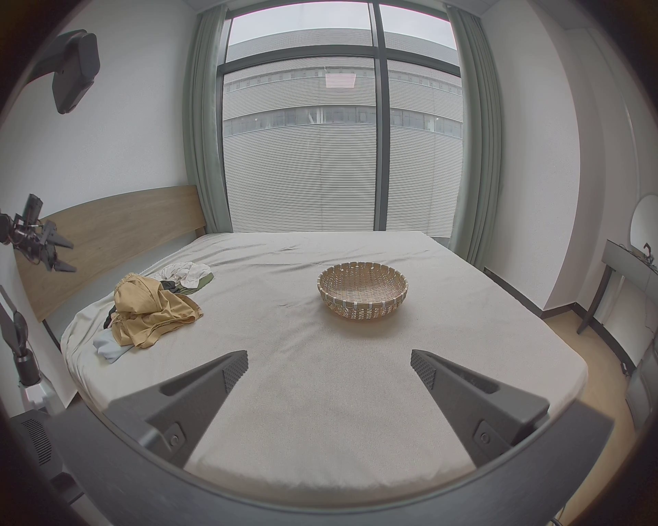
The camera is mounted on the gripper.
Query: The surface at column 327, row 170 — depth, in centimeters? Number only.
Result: 140.2
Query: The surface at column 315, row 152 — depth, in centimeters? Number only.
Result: 134.4
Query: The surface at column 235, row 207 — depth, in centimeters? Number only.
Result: 150.6
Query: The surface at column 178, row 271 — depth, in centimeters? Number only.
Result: 65.6
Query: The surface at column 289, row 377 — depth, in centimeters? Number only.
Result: 32.6
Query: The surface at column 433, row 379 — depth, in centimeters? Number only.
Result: 7.0
